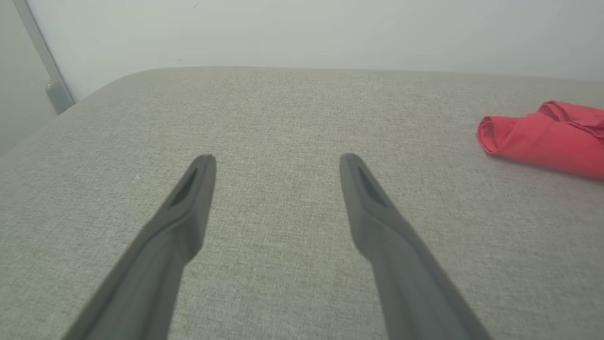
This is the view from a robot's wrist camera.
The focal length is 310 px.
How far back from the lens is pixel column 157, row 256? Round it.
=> The z-distance from the camera to pixel column 157, row 256 is 3 in.
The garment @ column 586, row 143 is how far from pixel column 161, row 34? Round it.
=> The vector from pixel column 161, row 34 to the garment @ column 586, row 143 has a length of 27 in.
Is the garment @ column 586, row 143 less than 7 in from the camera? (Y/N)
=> N
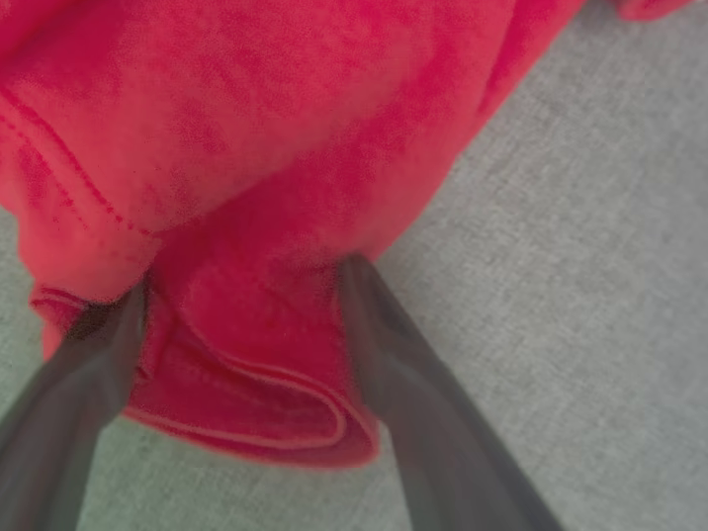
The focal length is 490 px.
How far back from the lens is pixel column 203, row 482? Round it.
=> The z-distance from the camera to pixel column 203, row 482 is 4 in.
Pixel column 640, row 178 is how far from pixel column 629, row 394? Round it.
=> The vector from pixel column 629, row 394 to pixel column 640, row 178 has a length of 2 in.
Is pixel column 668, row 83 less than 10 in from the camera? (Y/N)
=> Y
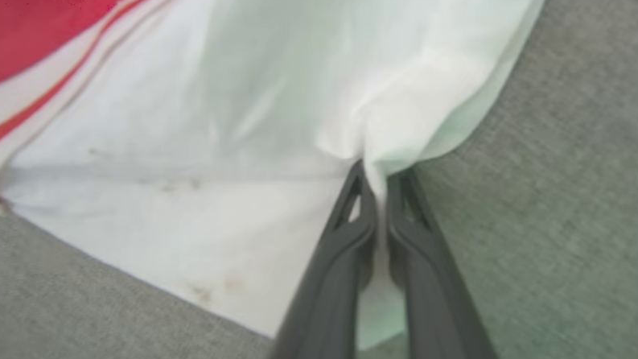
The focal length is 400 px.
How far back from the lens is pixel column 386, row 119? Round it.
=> The z-distance from the camera to pixel column 386, row 119 is 4 in.
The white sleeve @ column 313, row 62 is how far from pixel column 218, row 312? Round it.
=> The vector from pixel column 218, row 312 to the white sleeve @ column 313, row 62 has a length of 3 in.
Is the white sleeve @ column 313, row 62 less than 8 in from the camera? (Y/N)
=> Y
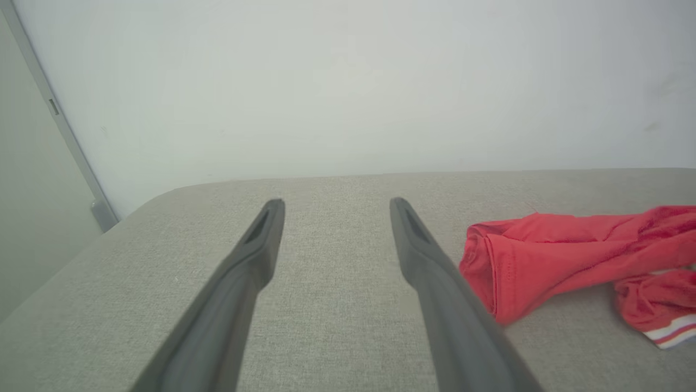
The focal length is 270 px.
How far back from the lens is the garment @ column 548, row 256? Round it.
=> The z-distance from the camera to the garment @ column 548, row 256 is 8 in.
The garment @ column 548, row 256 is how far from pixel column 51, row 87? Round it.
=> The vector from pixel column 51, row 87 to the garment @ column 548, row 256 has a length of 40 in.
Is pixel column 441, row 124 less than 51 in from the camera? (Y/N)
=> Y
